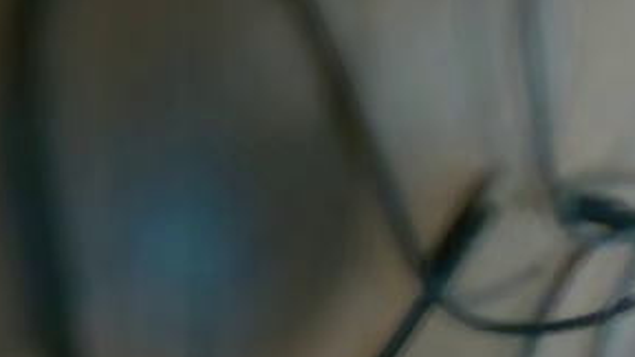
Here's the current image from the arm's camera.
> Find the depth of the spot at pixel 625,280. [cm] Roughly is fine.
36 centimeters
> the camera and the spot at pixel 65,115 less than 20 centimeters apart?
yes
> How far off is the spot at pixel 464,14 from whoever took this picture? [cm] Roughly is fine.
22 centimeters
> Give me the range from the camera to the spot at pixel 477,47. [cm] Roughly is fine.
23 centimeters
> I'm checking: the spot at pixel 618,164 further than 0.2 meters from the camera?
yes
